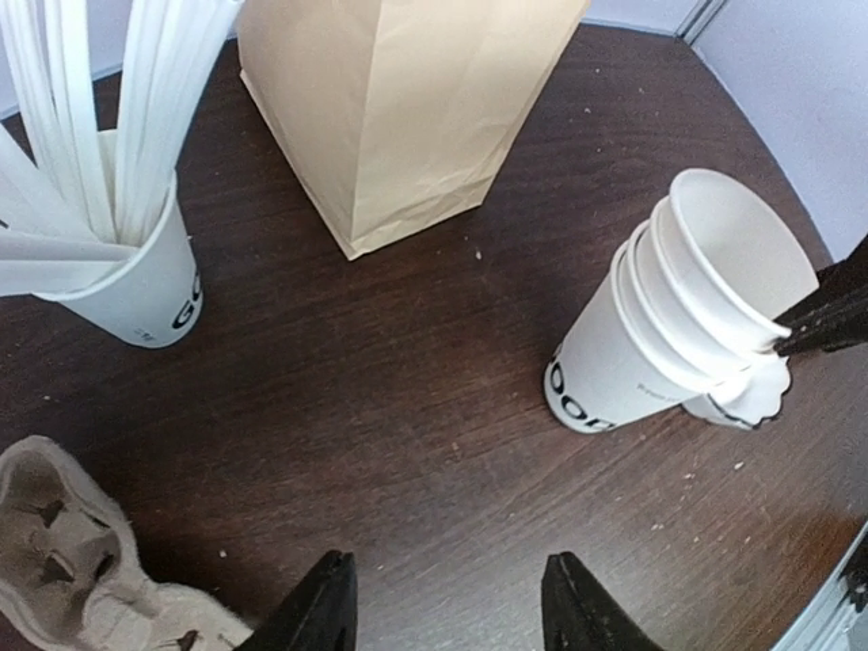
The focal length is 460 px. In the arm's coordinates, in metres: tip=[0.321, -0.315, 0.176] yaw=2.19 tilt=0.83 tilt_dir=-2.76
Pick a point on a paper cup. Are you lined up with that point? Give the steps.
Paper cup: pixel (606, 380)
Spot straight below the gripper: (379, 533)
Error right in the picture ~ 0.102 m
Error up in the picture ~ 0.076 m
Picture right, in the arm's axes = (cos(yaw), sin(yaw)) = (cos(2.19), sin(2.19)) = (-0.580, 0.814)
Picture up, in the arm's axes = (-sin(yaw), cos(yaw)) = (-0.814, -0.580)
Move = error right * picture right + error up * picture up = 0.102 * (-0.580, 0.814) + 0.076 * (-0.814, -0.580) = (-0.121, 0.039) m
New position = tip + move = (0.321, -0.315) + (-0.121, 0.039) = (0.200, -0.276) m
Distance to move = sqrt((-0.121)**2 + 0.039**2) = 0.127 m
Lined up (within 0.02 m)? 0.127 >= 0.02, so no
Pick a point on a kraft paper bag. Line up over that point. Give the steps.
Kraft paper bag: pixel (396, 102)
Spot straight below the gripper: (379, 533)
Error right in the picture ~ -0.017 m (as if seen from straight overhead; perspective puts the point's pixel right of the landing spot)
Error up in the picture ~ 0.167 m
Picture right, in the arm's axes = (cos(yaw), sin(yaw)) = (cos(2.19), sin(2.19)) = (-0.580, 0.814)
Picture up, in the arm's axes = (-sin(yaw), cos(yaw)) = (-0.814, -0.580)
Move = error right * picture right + error up * picture up = -0.017 * (-0.580, 0.814) + 0.167 * (-0.814, -0.580) = (-0.126, -0.111) m
New position = tip + move = (0.321, -0.315) + (-0.126, -0.111) = (0.195, -0.426) m
Distance to move = sqrt((-0.126)**2 + (-0.111)**2) = 0.168 m
Already lined up (within 0.02 m)? 0.168 >= 0.02, so no
